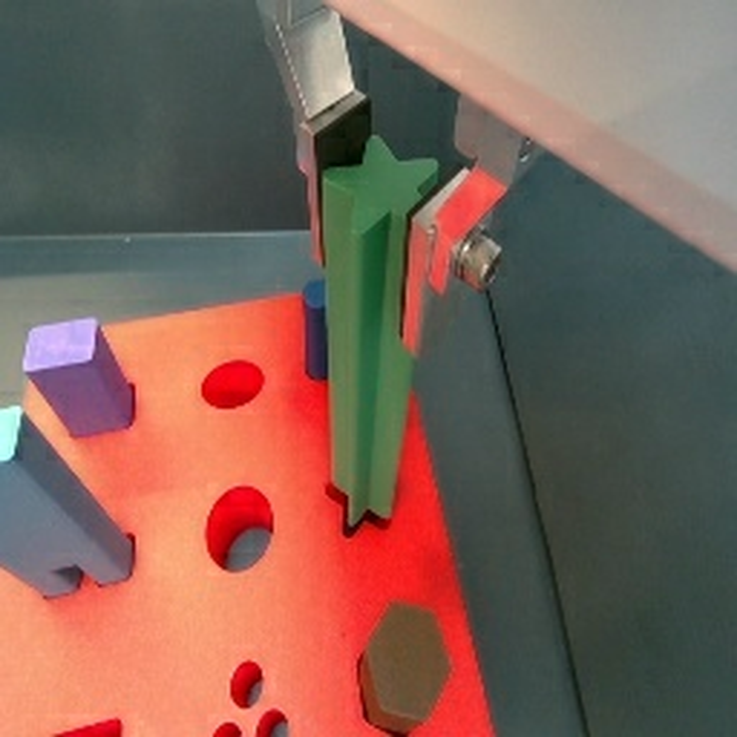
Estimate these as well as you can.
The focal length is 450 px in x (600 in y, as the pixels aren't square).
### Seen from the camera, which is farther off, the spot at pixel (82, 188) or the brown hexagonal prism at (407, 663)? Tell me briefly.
The spot at pixel (82, 188) is further.

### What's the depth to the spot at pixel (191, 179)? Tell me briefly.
It's roughly 36.0 centimetres from the lens.

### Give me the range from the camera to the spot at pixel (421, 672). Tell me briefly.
Approximately 16.5 centimetres.

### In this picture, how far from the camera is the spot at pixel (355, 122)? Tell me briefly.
Its depth is about 13.4 centimetres.

